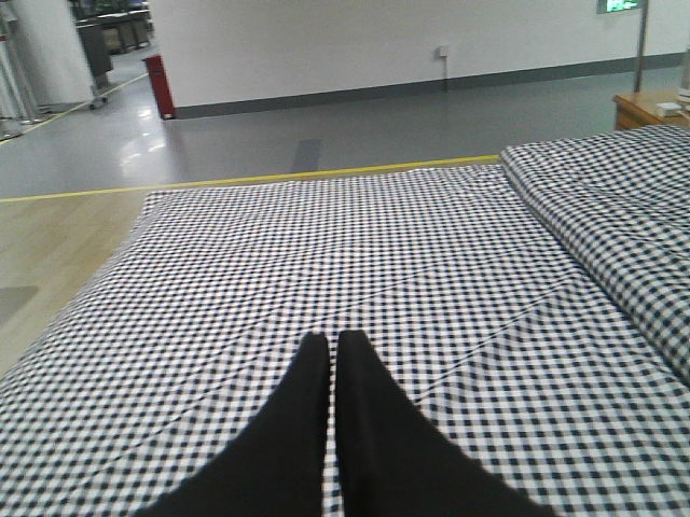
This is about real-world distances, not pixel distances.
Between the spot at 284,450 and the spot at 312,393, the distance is 17 millimetres.
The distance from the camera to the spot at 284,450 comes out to 73 millimetres.
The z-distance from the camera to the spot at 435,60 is 4479 millimetres.
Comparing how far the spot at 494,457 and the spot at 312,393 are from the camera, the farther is the spot at 494,457.
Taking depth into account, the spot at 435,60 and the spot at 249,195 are 3435 millimetres apart.
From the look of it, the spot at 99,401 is 794 millimetres from the camera.
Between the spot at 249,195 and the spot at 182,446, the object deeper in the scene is the spot at 249,195.
